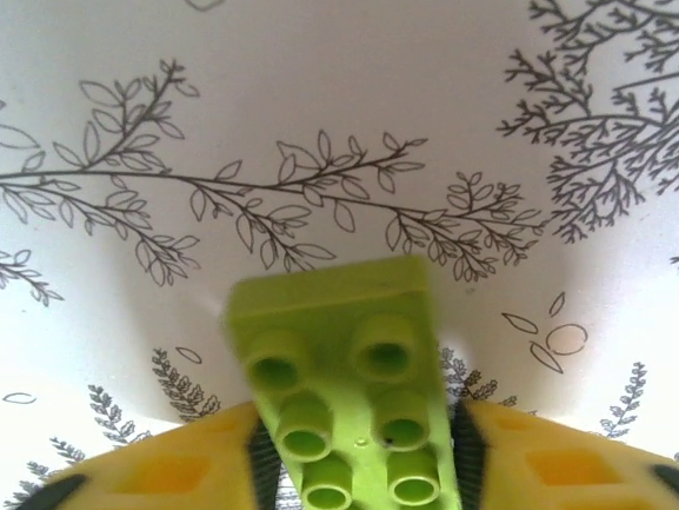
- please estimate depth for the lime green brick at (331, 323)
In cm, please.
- That's 6.9 cm.
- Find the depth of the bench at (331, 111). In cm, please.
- Close to 6.1 cm.
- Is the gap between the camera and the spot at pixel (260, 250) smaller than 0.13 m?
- Yes.
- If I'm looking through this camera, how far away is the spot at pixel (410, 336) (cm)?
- Approximately 6.7 cm.
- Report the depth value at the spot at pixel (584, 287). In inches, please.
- Roughly 2.9 in.
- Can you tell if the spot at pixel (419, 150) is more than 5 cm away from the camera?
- Yes.
